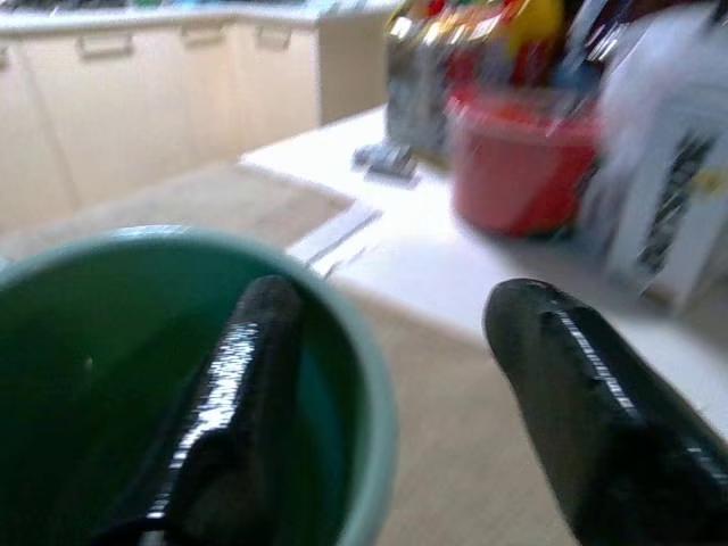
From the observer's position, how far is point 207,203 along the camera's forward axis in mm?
358

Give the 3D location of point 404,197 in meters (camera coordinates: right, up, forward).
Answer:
(0.034, 0.059, 0.382)

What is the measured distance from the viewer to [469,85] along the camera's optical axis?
0.375 m

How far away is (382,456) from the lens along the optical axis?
0.077m

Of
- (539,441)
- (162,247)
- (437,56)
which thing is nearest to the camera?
(539,441)

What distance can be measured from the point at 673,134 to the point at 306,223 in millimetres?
227

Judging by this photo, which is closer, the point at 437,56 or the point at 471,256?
the point at 471,256

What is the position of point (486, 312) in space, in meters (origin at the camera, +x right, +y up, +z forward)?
(0.029, -0.010, 0.107)

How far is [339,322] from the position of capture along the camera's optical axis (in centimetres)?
9.9

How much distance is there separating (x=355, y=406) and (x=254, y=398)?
0.039m

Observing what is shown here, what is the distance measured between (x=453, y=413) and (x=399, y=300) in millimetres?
82

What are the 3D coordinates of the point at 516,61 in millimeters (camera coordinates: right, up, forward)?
(121, 163, 362)

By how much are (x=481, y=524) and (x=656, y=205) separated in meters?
0.180

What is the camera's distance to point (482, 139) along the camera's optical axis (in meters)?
0.295

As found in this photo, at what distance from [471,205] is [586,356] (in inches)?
10.70

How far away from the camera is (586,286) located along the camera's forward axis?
10.96 inches

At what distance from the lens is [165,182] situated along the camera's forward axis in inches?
15.29

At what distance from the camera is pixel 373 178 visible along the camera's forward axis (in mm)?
415

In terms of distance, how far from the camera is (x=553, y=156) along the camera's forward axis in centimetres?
27.6

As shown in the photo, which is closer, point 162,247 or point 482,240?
point 162,247

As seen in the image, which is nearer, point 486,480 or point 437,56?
point 486,480

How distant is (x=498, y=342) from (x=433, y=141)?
0.358 m

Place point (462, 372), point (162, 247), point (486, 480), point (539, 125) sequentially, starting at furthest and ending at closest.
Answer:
point (539, 125) > point (462, 372) > point (486, 480) > point (162, 247)
